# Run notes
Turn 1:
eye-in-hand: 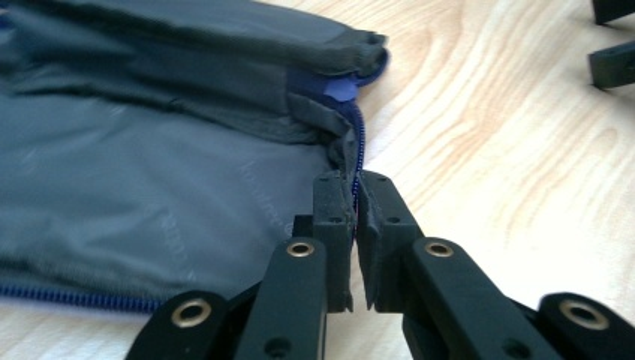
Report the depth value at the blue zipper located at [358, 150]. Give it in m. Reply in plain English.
0.155 m, roughly.
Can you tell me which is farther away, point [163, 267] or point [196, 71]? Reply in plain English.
That's point [196, 71].
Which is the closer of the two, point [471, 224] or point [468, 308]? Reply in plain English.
Going with point [468, 308].
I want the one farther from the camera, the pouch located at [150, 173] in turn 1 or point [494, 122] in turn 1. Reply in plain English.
Farther: point [494, 122] in turn 1
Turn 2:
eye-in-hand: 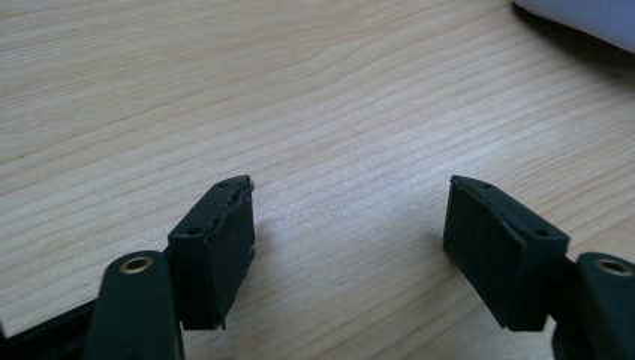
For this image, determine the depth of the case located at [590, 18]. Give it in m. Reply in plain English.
About 0.134 m from the camera.
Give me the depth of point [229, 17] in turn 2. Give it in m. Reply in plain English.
0.164 m, roughly.
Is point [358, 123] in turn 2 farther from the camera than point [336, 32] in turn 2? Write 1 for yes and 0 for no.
0
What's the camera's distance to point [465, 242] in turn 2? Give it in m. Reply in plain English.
0.082 m.
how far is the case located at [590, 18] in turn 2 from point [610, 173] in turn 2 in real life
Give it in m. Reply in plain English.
Close to 0.066 m.
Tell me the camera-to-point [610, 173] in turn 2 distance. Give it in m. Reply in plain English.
Point [610, 173] in turn 2 sits about 0.120 m away.
